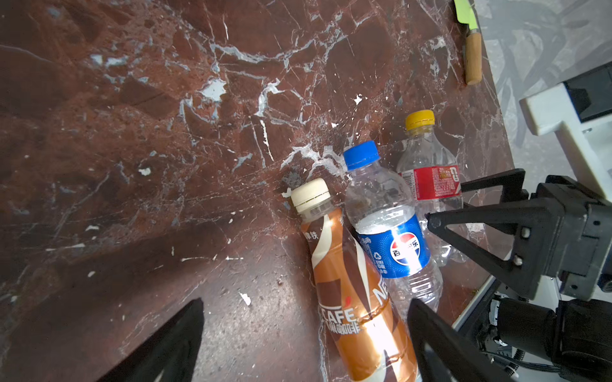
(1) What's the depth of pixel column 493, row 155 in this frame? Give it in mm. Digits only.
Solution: 416
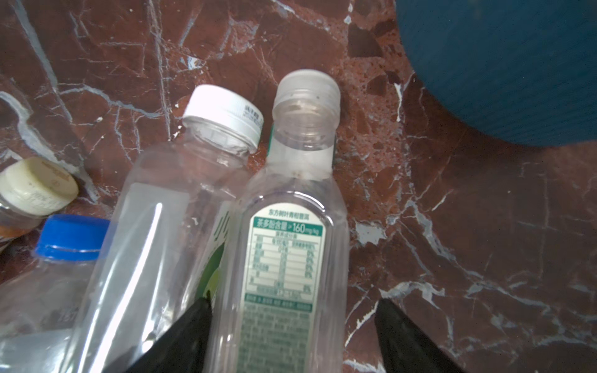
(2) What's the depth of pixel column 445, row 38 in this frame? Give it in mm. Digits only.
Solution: 121
